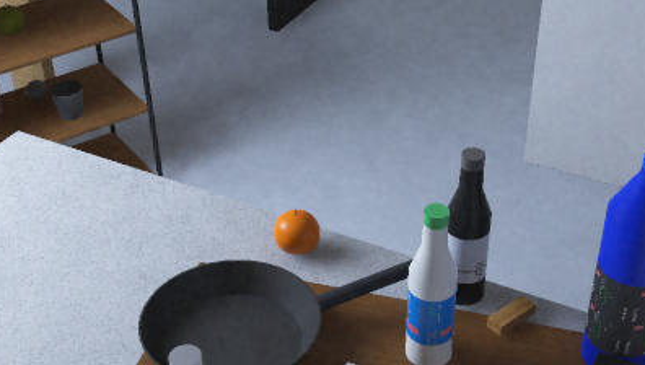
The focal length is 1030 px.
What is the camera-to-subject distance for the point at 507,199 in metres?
2.67

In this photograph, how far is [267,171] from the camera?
2.79m

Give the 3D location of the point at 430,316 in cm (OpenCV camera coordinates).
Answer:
(13.4, 16.6, 126.7)

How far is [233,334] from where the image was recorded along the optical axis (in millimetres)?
1371

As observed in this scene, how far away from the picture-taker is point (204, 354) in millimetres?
1342

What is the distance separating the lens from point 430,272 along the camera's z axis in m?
1.23

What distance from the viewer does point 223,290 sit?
1.44m

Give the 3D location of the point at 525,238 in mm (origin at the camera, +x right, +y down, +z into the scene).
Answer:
(498, 139, 2533)

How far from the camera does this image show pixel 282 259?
1507 millimetres

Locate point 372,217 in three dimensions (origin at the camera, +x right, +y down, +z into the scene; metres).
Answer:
(0.126, 0.090, 2.617)

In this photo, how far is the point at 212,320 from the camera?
1.40m

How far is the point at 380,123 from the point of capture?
298.2 centimetres
